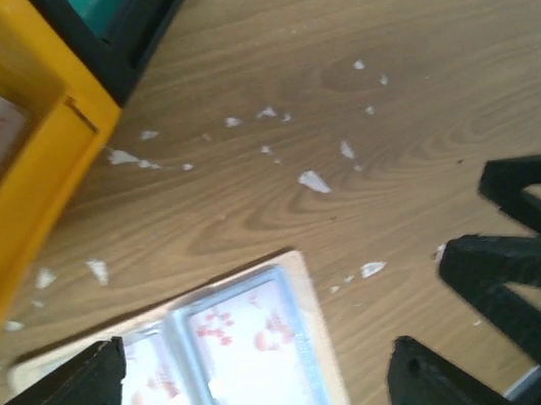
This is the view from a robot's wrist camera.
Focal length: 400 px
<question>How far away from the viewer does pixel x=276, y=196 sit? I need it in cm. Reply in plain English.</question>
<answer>The distance from the camera to pixel x=276, y=196 comes out to 24.3 cm.</answer>
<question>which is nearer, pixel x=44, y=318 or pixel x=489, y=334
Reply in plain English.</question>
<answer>When pixel x=44, y=318 and pixel x=489, y=334 are compared by distance to the camera, the closer is pixel x=44, y=318.</answer>
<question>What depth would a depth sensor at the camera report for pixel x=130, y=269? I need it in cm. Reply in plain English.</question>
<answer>From the lens, pixel x=130, y=269 is about 20.2 cm away.</answer>
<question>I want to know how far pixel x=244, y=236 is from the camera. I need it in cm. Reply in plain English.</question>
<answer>Pixel x=244, y=236 lies at roughly 23.1 cm from the camera.</answer>
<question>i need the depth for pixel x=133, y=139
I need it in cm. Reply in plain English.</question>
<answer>Pixel x=133, y=139 appears at a camera distance of 21.0 cm.</answer>
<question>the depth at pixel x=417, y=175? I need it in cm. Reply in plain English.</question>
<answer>Measured from the camera, pixel x=417, y=175 is 29.3 cm away.</answer>
